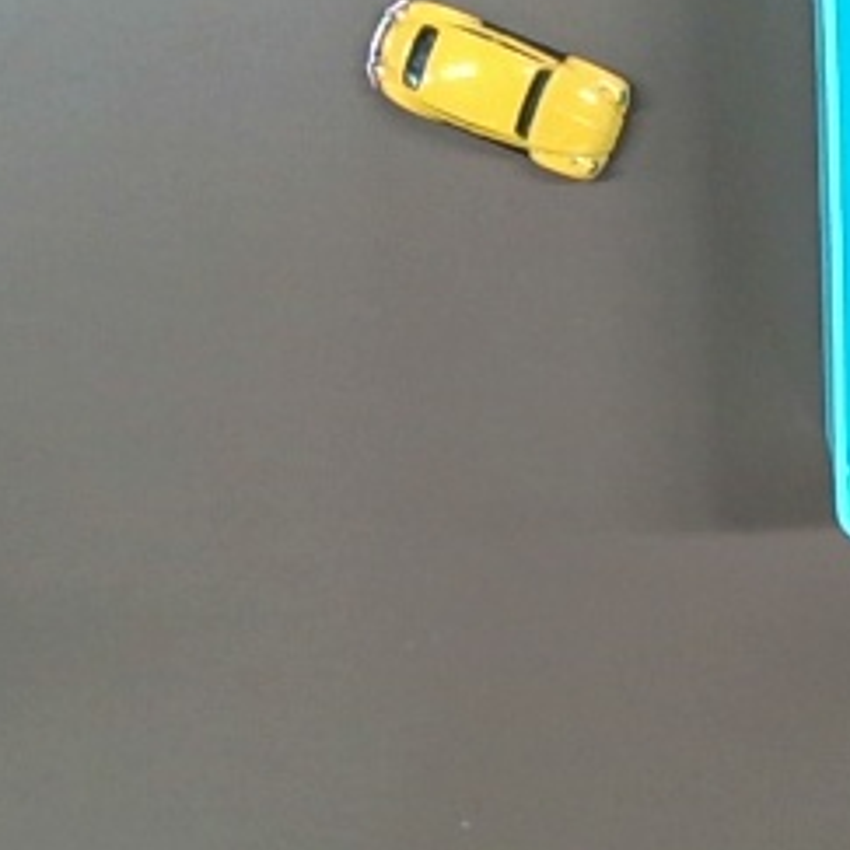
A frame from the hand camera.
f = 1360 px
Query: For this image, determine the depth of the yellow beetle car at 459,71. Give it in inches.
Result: Roughly 21.8 inches from the viewpoint.
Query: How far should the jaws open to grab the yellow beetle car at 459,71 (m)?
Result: 0.043 meters wide.
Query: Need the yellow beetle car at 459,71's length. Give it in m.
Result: It measures roughly 0.109 meters.
